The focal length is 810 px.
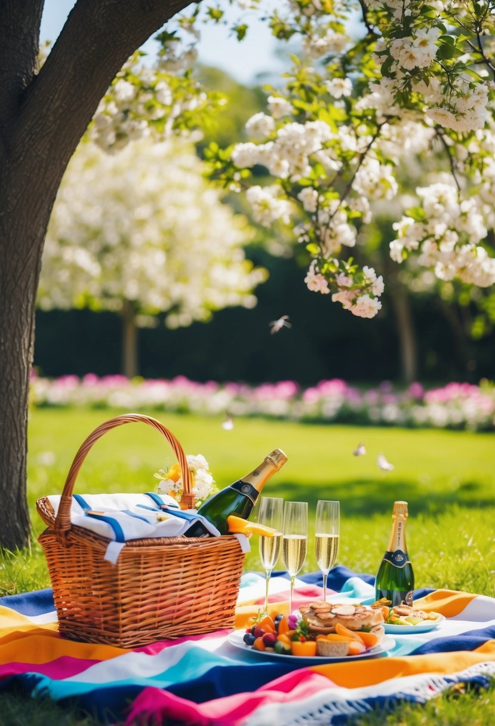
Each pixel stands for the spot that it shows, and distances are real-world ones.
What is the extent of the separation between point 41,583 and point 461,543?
237 centimetres

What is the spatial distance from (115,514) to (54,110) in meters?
1.98

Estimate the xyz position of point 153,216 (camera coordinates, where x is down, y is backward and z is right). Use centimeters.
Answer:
(-286, -1571, -184)

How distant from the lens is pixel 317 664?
2480mm

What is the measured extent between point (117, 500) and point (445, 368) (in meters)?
17.3

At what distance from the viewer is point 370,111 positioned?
4.46 m

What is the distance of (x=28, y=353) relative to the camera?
159 inches

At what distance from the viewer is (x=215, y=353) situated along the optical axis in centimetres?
2105

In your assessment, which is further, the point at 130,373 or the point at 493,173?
the point at 130,373

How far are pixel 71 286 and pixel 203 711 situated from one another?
1362 centimetres

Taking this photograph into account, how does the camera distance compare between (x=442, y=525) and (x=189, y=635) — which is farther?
(x=442, y=525)

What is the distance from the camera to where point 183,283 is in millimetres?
15953

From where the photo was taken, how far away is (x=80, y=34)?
355 centimetres

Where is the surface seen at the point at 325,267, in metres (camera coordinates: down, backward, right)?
(-0.43, -3.67, 0.35)

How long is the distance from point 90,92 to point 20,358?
132 centimetres

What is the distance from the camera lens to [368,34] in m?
4.40

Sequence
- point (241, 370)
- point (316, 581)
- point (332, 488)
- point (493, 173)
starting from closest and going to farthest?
point (316, 581)
point (493, 173)
point (332, 488)
point (241, 370)

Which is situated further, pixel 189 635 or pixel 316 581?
pixel 316 581

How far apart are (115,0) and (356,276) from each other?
1594 millimetres

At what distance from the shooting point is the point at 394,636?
2.76 m

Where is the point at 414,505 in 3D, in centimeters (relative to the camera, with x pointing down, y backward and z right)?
(127, -720, 149)

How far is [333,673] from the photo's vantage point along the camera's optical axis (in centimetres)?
237

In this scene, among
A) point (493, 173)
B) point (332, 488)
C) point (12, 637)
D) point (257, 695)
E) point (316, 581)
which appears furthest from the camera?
point (332, 488)
